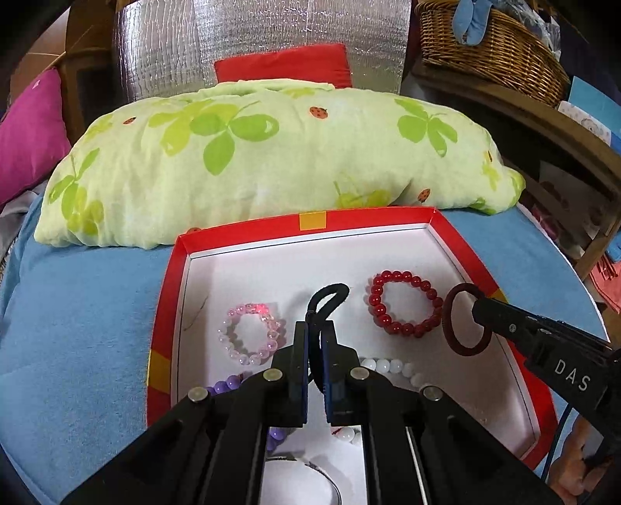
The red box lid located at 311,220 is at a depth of 22 centimetres.
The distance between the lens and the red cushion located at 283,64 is 51 centimetres.
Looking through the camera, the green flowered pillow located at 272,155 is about 20 centimetres away.
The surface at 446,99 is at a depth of 64 centimetres.
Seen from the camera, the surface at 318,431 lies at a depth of 12 centimetres.
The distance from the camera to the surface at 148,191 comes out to 19 centimetres.
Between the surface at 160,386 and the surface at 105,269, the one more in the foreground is the surface at 160,386.
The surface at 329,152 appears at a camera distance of 21 centimetres.
